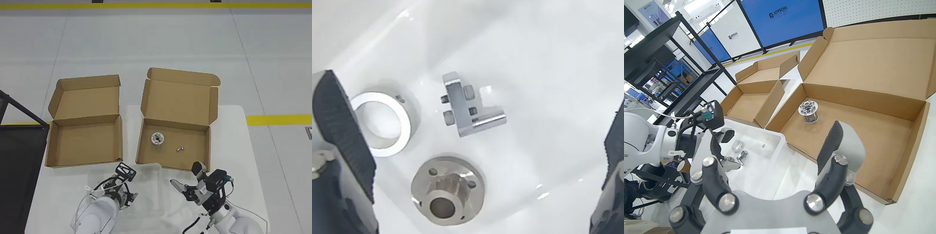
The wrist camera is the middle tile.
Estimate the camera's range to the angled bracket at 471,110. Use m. ~0.189m
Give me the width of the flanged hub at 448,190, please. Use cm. ~5.3cm
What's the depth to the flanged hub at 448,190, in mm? ~204mm
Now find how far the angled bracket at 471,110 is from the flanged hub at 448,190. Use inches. ~2.4in
